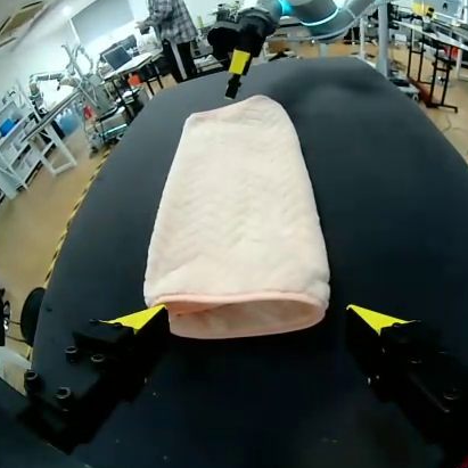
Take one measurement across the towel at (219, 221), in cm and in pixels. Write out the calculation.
True size ~ 16.7 cm
Edges: (153, 232), (316, 206)
Size in the image = sqrt((316 - 153)**2 + (232 - 206)**2) = 165 px
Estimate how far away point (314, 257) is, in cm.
19.0
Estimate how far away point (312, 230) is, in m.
0.211
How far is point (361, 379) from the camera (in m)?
0.150
